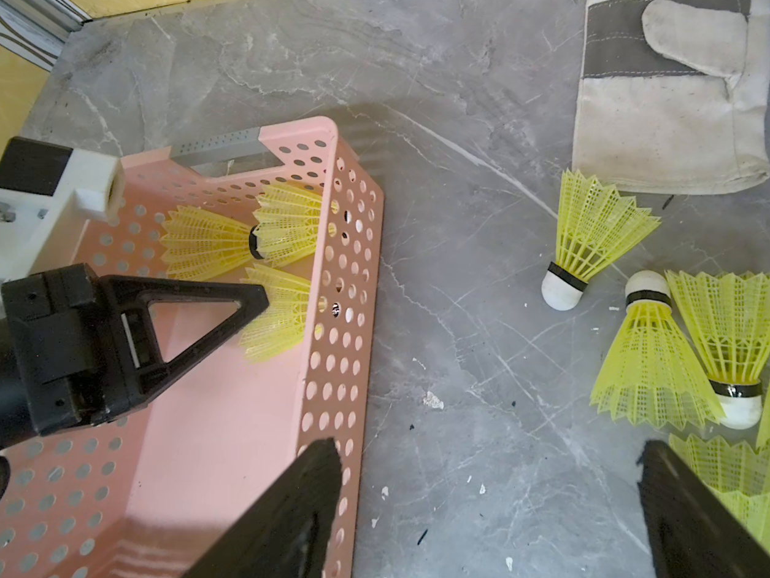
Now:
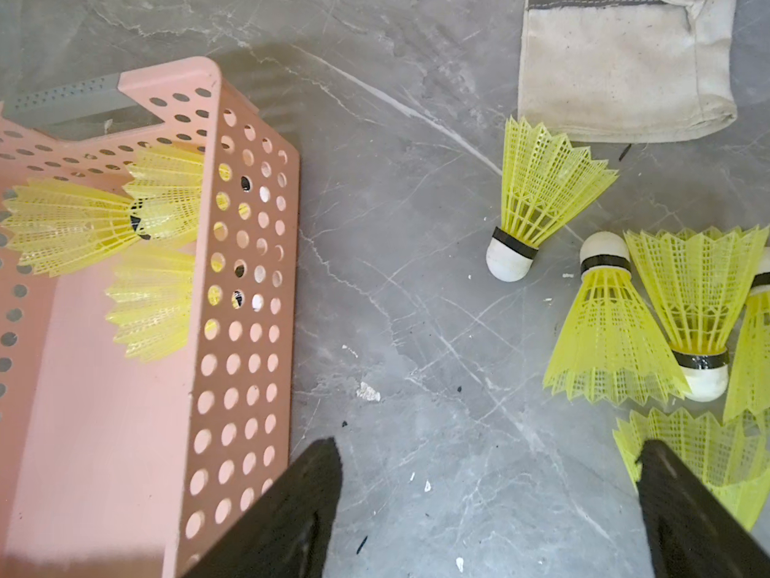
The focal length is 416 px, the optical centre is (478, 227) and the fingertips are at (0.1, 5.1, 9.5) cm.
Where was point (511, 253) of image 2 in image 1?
[564, 284]
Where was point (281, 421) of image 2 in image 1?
[359, 418]
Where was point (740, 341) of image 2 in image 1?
out of view
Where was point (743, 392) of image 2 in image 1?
out of view
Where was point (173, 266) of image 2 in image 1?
[283, 283]
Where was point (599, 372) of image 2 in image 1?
[641, 397]
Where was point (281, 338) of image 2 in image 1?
[363, 348]
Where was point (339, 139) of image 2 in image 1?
[417, 183]
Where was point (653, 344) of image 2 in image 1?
[691, 373]
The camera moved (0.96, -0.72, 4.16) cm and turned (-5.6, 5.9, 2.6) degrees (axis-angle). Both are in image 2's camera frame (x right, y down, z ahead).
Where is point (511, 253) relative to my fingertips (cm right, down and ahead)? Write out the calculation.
Match in image 1: (564, 284)
Lens distortion: small, but non-square pixels can throw off triangulation
Depth by eye ≈ 22.5 cm
Right of the camera = (x − centre x) × depth / focal length = (511 − 478) × 22.5 / 416 = 1.8 cm
Down from the camera = (y − centre y) × depth / focal length = (253 − 227) × 22.5 / 416 = 1.4 cm
From the fingertips = (right, down, depth) − fingertips = (1.8, 1.4, 22.5) − (0.1, 5.1, 9.5) = (1.7, -3.7, 13.0) cm
Would the fingertips close on that exact spot? no
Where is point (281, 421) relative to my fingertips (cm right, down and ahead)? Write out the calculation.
Match in image 1: (359, 418)
Lens distortion: small
With the camera's turn undone = (359, 418) rotated by (5.6, -5.9, -2.6) degrees = (325, 382)
Disparity in x = 325 − 281 = 44 px
Pixels from centre = 325 − 478 = -153 px
Depth = (focal length × move right − pixels from centre × move ahead) / disparity = (416 × 0.96 − (-153) × 4.16) / 44 = (399.36 − (-636.48)) / 44 = 1035.84 / 44 = 23.5 cm
Right of the camera ≈ -11.2 cm
Down from the camera ≈ 10.3 cm
From the fingertips = (right, down, depth) − fingertips = (-11.2, 10.3, 23.5) − (0.1, 5.1, 9.5) = (-11.3, 5.2, 14.0) cm
Would the fingertips close on that exact spot? no
